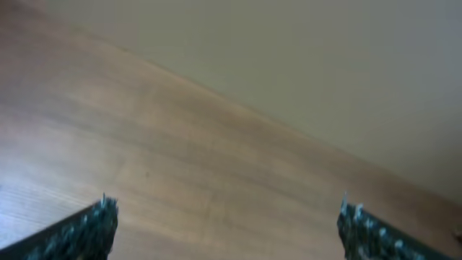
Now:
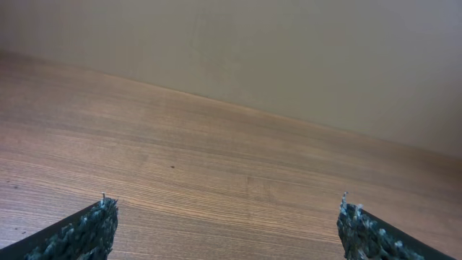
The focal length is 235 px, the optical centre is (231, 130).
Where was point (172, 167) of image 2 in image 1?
[147, 175]
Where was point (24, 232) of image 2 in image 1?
[5, 238]
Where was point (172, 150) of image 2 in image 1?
[150, 155]
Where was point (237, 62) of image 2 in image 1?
[237, 61]
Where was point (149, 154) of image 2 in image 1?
[127, 158]
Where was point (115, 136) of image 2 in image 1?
[99, 132]
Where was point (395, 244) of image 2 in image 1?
on the gripper
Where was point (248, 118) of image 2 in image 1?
[235, 118]
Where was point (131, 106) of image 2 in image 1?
[120, 92]
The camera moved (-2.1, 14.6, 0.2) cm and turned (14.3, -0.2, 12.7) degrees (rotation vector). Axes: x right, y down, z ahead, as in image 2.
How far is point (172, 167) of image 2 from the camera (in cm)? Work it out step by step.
Match in image 1: (147, 175)
Lens distortion: small
Without the rotation = (147, 175) rotated by (-14.3, 0.2, -12.7) degrees = (160, 259)
Parallax in y = 259 - 167 = 92 px
Pixels from centre = 259 - 130 = 129 px
Depth = (focal length * move down - pixels from centre * move ahead) / parallax = (235 * 14.6 - 129 * 0.2) / 92 = (3431 - 25.8) / 92 = 3405.2 / 92 = 37.0 cm
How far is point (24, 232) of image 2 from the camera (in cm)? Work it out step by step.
Match in image 1: (5, 238)
Lens distortion: small
Without the rotation = (5, 238) rotated by (-14.3, 0.2, -12.7) degrees = (3, 381)
Parallax in y = 381 - 232 = 149 px
Pixels from centre = 381 - 130 = 251 px
Depth = (focal length * move down - pixels from centre * move ahead) / parallax = (235 * 14.6 - 251 * 0.2) / 149 = (3431 - 50.2) / 149 = 3380.8 / 149 = 22.7 cm
